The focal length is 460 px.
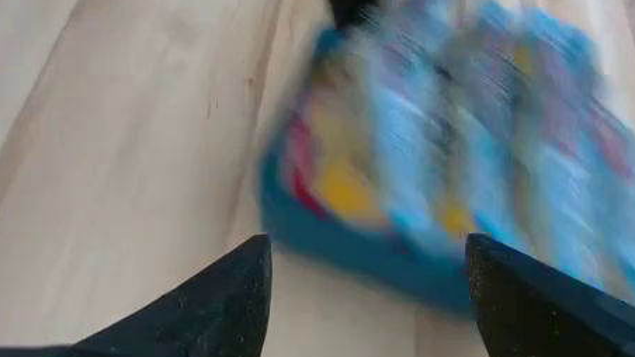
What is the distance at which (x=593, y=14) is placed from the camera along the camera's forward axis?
41.3cm

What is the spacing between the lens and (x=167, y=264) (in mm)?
251

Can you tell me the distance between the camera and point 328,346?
24.7 centimetres

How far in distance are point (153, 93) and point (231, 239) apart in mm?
111

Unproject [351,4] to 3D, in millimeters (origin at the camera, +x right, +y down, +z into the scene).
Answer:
(17, -87, 227)

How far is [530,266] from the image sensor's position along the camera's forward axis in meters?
0.085

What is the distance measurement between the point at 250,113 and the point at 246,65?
40 mm

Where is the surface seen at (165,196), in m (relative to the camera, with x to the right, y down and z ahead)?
(-0.089, 0.010, 0.268)

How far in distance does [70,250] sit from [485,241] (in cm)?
22.5

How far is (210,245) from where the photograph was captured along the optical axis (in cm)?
26.0

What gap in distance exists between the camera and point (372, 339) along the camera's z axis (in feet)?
0.829

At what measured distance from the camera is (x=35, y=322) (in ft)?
0.749

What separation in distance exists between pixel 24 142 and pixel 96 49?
7.8 cm

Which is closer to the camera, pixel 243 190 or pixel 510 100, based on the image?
pixel 510 100

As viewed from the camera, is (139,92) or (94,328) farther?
(139,92)

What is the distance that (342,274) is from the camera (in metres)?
0.265

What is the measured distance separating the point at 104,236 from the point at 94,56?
0.125 m

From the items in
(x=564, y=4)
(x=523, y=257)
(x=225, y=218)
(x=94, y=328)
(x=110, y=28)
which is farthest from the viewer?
(x=564, y=4)

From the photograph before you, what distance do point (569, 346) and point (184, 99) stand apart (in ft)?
0.899

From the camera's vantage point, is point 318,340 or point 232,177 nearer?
point 318,340

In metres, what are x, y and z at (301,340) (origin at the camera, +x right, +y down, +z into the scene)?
(-0.008, 0.087, 0.246)

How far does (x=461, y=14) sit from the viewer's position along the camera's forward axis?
379 mm

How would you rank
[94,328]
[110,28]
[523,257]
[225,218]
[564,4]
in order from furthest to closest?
[564,4], [110,28], [225,218], [94,328], [523,257]
